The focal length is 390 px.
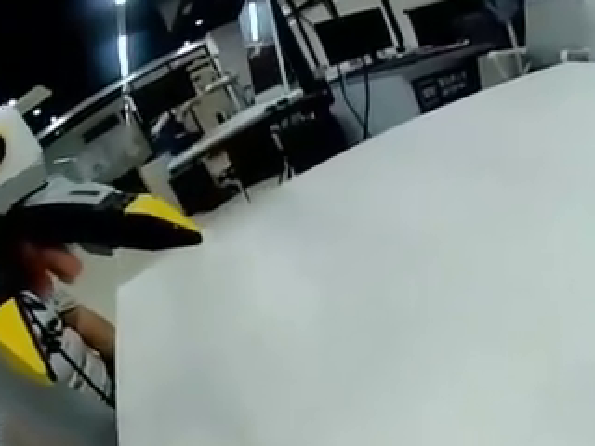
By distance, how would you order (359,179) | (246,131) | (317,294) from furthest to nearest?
(246,131) → (359,179) → (317,294)

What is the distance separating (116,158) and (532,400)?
5353mm

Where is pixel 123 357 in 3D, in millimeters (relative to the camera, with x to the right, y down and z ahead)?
(-169, 121, 337)

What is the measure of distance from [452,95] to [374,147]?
177.8 centimetres

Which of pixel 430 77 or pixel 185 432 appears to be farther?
pixel 430 77

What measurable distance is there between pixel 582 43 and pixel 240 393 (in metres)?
2.34

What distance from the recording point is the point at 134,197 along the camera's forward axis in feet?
0.71

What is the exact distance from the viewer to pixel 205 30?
15.299 ft

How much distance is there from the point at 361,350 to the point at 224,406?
0.303 ft

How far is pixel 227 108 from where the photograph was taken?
14.220 ft

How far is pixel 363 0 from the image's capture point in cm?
377.7

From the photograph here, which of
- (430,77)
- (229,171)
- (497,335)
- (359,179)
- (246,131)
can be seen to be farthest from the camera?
(229,171)

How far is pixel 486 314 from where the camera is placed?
0.20 m

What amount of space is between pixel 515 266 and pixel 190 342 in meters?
0.26

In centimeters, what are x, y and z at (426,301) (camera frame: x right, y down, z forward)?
(8.1, 4.7, 23.3)

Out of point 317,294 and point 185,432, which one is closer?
point 185,432

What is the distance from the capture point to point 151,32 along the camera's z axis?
13.930ft

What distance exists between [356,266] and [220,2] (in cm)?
500.3

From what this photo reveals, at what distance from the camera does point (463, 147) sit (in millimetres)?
457

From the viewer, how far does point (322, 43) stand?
2.54 meters

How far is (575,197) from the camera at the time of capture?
0.27 metres

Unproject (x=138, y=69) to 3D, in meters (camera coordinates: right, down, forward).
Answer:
(-2.037, -2.091, 4.608)

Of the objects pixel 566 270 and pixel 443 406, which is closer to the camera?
pixel 443 406
